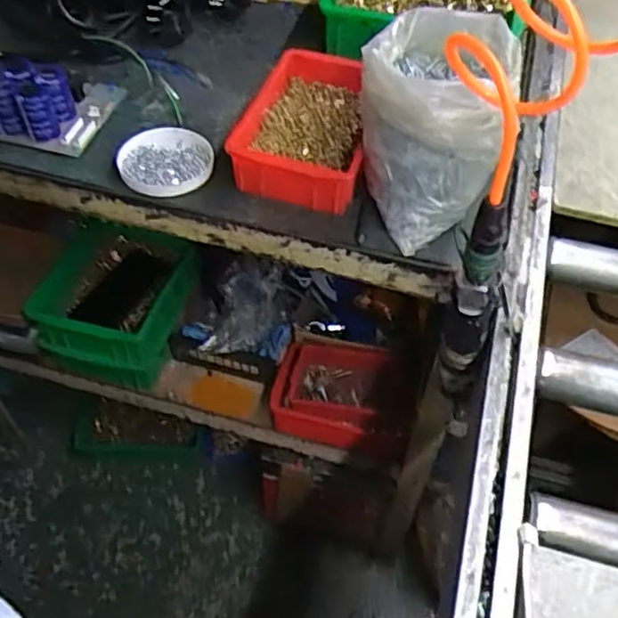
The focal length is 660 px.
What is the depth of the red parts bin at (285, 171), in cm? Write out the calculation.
Edge pixels: (295, 48), (295, 205)
Actual size across the view ≈ 17.3 cm
Size in the image = 205 − 48 = 157 px
Depth = focal length × actual size / size in the image = 660 × 17.3 / 157 = 72.7 cm
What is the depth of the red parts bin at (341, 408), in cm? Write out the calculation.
Edge pixels: (276, 375), (414, 414)
Actual size across the view ≈ 20.9 cm
Size in the image = √((414 − 276)² + (414 − 375)²) = 143 px
Depth = focal length × actual size / size in the image = 660 × 20.9 / 143 = 96.5 cm
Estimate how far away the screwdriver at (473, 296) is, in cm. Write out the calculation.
Edge pixels: (496, 205), (449, 393)
Actual size across the view ≈ 17.6 cm
Size in the image = √((496 − 449)² + (393 − 205)²) = 194 px
Depth = focal length × actual size / size in the image = 660 × 17.6 / 194 = 59.9 cm
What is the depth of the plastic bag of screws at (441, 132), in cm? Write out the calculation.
Edge pixels: (423, 8), (414, 255)
Actual size across the view ≈ 24.1 cm
Size in the image = √((423 − 414)² + (255 − 8)²) = 247 px
Depth = focal length × actual size / size in the image = 660 × 24.1 / 247 = 64.4 cm
